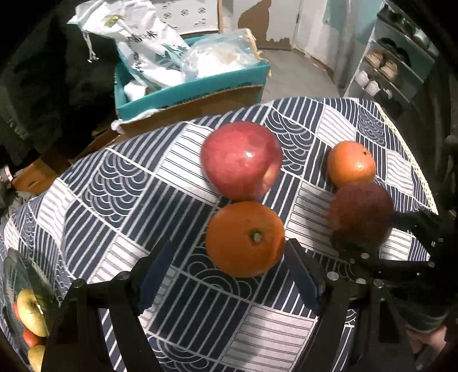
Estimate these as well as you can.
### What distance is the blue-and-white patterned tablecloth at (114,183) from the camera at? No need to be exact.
17 centimetres

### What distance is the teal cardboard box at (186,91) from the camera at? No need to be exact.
30 centimetres

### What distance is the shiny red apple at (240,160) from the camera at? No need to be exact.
13 centimetres

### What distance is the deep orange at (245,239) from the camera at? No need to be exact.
12 centimetres

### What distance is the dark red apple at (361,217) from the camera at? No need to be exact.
11 centimetres

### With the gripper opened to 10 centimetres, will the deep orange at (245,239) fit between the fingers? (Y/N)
Y

